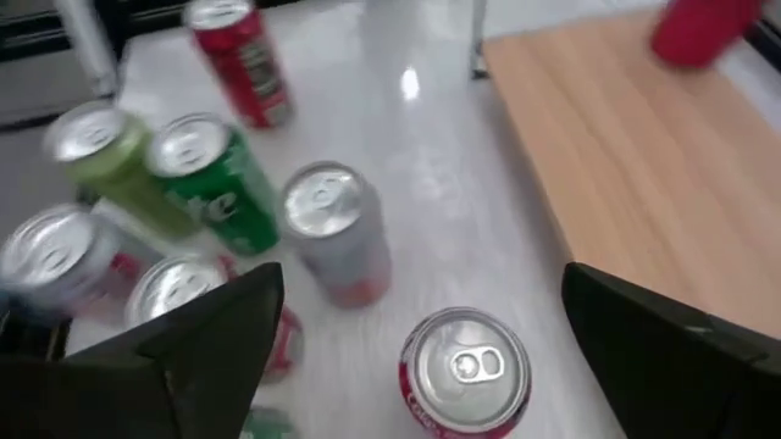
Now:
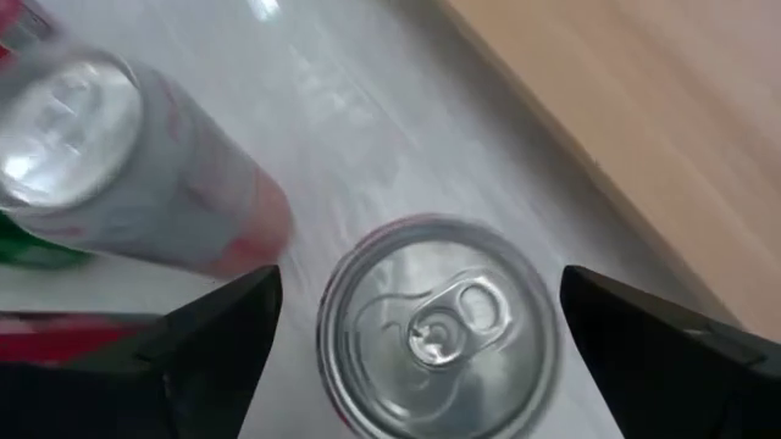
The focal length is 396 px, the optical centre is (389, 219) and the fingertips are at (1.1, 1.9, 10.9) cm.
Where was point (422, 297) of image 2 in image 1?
[465, 346]
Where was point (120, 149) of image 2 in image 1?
[350, 218]
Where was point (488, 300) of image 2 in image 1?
[495, 360]
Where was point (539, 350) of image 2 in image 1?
[514, 392]
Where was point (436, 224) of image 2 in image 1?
[484, 315]
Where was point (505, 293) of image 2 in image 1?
[505, 360]
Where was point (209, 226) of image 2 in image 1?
[355, 267]
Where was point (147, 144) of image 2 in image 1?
[360, 221]
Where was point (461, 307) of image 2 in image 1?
[481, 359]
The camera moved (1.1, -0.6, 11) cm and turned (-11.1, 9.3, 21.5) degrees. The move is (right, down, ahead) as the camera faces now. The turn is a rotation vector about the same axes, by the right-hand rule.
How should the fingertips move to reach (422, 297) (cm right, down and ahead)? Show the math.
Same point in image 1: (465, 346)
Lens distortion: small
With the camera's turn undone = (465, 346) rotated by (11.1, -9.3, -21.5) degrees = (424, 242)
Disparity in y = 242 - 297 = -55 px
Pixels from centre = 242 - 219 = 23 px
Depth = (focal length * move down - pixels from centre * move ahead) / disparity = (396 * (-0.6) - 23 * 11) / (-55) = (-237.6 - 253) / (-55) = -490.6 / (-55) = 8.9 cm
Right of the camera = (x - centre x) * depth / focal length = (422 - 389) * 8.9 / 396 = 0.7 cm
Down from the camera = (y - centre y) * depth / focal length = (297 - 219) * 8.9 / 396 = 1.8 cm
Offset = (right, down, depth) - fingertips = (0.7, 1.8, 8.9) - (1.1, 1.9, 10.9) = (-0.4, -0.1, -2.0) cm
Would the fingertips close on that exact spot? yes
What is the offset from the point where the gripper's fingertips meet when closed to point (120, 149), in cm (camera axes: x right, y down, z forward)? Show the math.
Same point in image 1: (350, 218)
Lens distortion: small
With the camera's turn undone = (350, 218) rotated by (11.1, -9.3, -21.5) degrees = (271, 168)
Disparity in x = 271 - 120 = 151 px
Pixels from centre = 271 - 389 = -118 px
Depth = (focal length * move right - pixels from centre * move ahead) / disparity = (396 * 1.1 - (-118) * 11) / 151 = (435.6 - (-1298)) / 151 = 1733.6 / 151 = 11.5 cm
Right of the camera = (x - centre x) * depth / focal length = (120 - 389) * 11.5 / 396 = -7.8 cm
Down from the camera = (y - centre y) * depth / focal length = (149 - 219) * 11.5 / 396 = -2.0 cm
Offset = (right, down, depth) - fingertips = (-7.8, -2.0, 11.5) - (1.1, 1.9, 10.9) = (-8.9, -3.9, 0.6) cm
Would the fingertips close on that exact spot? no
